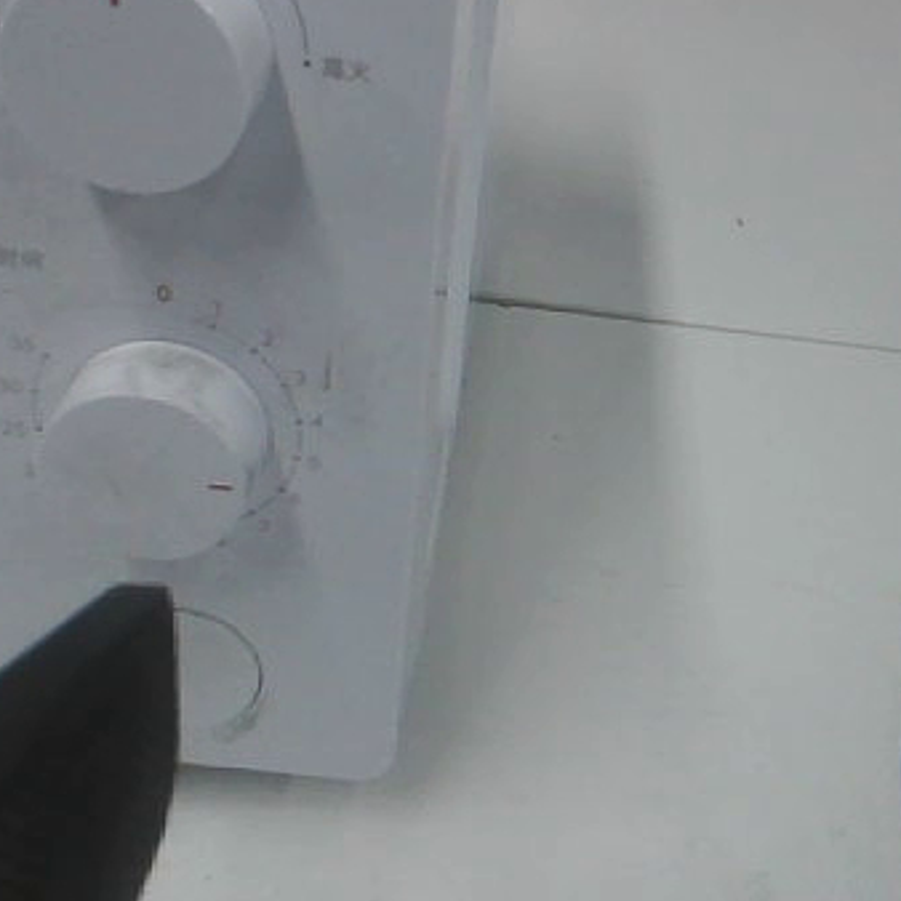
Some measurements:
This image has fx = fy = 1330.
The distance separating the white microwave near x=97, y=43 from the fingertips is 12.3 centimetres.
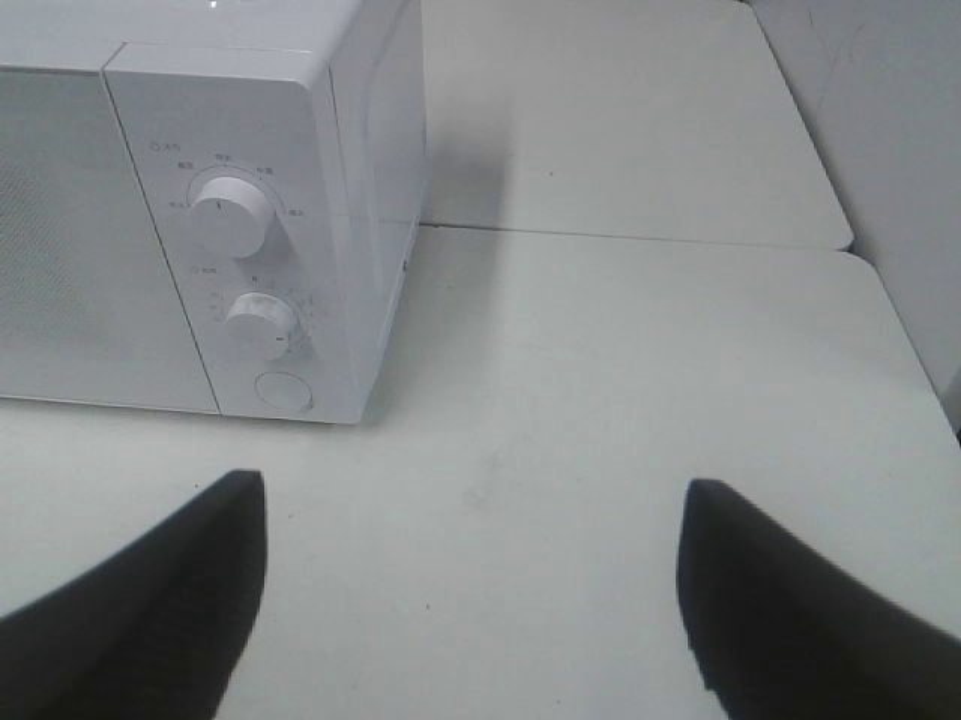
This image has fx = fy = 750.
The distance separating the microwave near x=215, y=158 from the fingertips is 28.6 centimetres.
